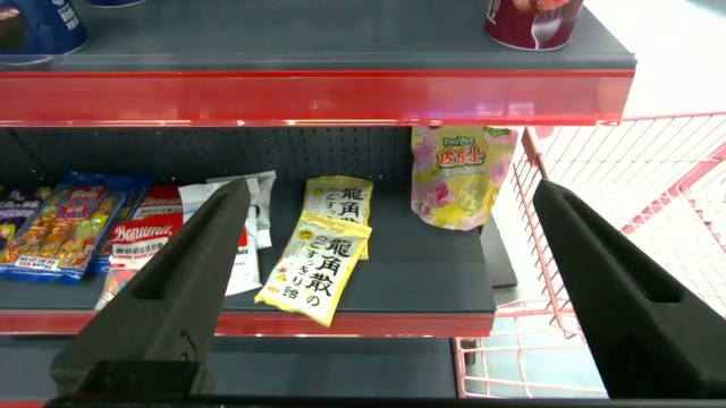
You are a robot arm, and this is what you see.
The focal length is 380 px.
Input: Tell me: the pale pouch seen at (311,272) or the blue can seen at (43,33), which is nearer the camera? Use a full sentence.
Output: Looking at the pale pouch seen at (311,272) and the blue can seen at (43,33), the camera sits closer to the blue can.
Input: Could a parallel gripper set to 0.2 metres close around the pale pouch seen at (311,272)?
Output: yes
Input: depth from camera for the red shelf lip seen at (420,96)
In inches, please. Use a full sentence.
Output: The red shelf lip seen at (420,96) sits 11.1 inches from the camera.
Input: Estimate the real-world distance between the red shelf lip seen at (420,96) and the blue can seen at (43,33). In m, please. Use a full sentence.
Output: The real-world distance between the red shelf lip seen at (420,96) and the blue can seen at (43,33) is approximately 0.280 metres.
